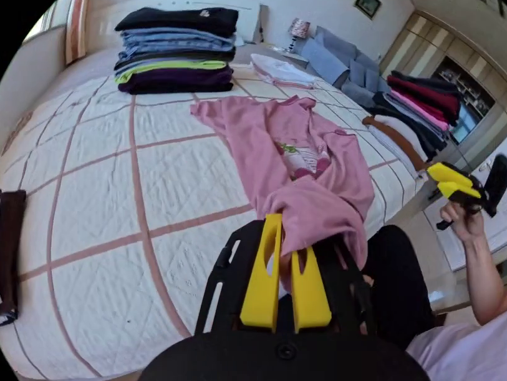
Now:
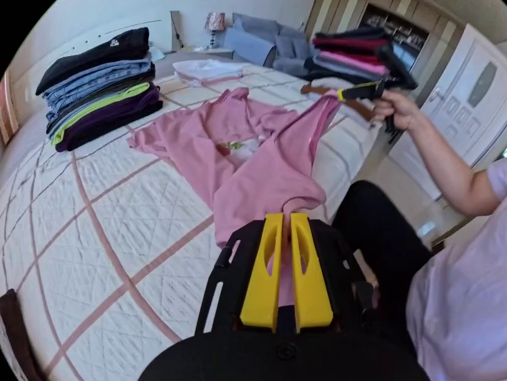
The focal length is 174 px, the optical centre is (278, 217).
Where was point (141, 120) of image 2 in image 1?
[209, 93]
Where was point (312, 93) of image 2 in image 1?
[373, 126]
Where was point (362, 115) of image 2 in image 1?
[413, 163]
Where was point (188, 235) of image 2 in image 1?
[220, 213]
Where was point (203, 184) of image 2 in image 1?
[250, 173]
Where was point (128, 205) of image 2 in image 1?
[173, 164]
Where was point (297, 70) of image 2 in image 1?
[362, 100]
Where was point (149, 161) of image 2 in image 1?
[206, 133]
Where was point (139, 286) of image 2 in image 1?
[154, 241]
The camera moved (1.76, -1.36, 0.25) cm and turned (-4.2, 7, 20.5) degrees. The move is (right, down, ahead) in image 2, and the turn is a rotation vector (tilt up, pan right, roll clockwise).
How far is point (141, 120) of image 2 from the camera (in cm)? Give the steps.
Same point in image 1: (209, 93)
Lens distortion: too large to triangulate
Estimated depth ≈ 37.2 cm
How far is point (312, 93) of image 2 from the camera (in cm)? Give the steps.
Same point in image 1: (373, 126)
Lens distortion: too large to triangulate
Estimated depth ≈ 67.3 cm
